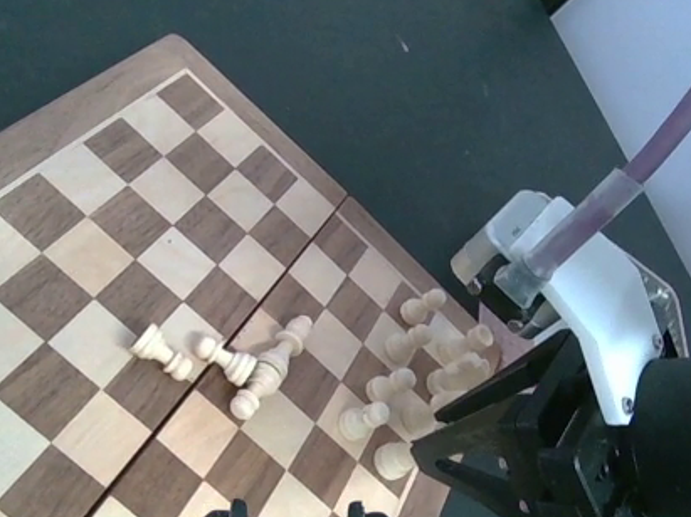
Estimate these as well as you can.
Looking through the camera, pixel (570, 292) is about twenty-two centimetres away.
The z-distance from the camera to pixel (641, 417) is twenty-two centimetres.
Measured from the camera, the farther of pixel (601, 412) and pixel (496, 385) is pixel (496, 385).
